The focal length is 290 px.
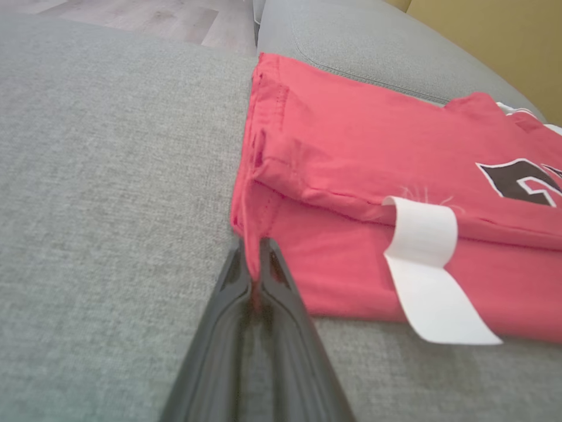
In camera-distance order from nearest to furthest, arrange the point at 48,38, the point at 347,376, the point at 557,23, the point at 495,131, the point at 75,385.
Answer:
1. the point at 75,385
2. the point at 347,376
3. the point at 48,38
4. the point at 495,131
5. the point at 557,23

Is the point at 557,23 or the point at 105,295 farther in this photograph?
the point at 557,23

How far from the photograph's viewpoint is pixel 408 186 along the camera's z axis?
0.137 meters

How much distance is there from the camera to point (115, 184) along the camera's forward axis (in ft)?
0.340

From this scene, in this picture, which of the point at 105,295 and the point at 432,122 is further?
the point at 432,122

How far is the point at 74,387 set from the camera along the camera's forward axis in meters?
0.061

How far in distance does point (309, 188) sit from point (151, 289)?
0.225 feet

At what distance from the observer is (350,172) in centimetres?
13.0

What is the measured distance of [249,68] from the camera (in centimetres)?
22.6

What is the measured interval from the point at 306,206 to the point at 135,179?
0.069 m

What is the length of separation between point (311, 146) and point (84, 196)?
95 millimetres

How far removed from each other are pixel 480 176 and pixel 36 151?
0.728 ft

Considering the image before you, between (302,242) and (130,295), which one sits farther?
(302,242)

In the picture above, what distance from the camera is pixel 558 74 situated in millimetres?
649

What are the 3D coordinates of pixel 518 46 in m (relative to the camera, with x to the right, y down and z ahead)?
(0.596, -0.413, 0.758)

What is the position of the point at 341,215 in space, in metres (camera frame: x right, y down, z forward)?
(0.025, 0.002, 0.121)

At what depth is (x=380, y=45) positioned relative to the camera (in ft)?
1.757

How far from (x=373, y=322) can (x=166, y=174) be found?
95 mm

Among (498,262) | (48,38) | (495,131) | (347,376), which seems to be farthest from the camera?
(495,131)

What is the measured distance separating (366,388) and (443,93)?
551mm

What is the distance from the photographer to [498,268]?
123mm

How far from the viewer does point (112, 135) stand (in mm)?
122

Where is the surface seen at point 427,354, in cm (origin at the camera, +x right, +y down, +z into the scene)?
(4.7, 4.7, 9.4)
